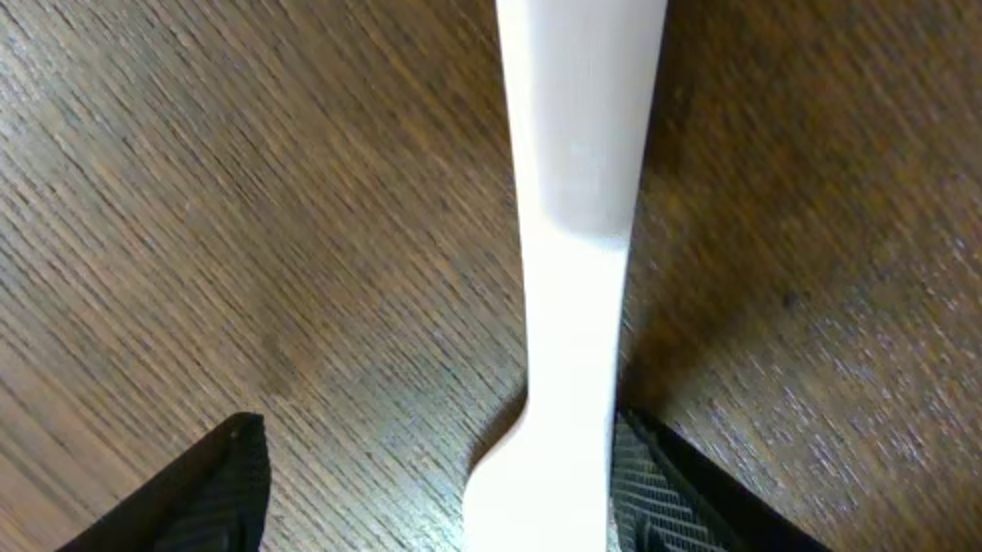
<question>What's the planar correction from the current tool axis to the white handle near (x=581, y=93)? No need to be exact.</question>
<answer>right by 1 inch, then up by 2 inches</answer>
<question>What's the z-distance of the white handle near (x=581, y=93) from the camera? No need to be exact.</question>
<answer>3 inches</answer>
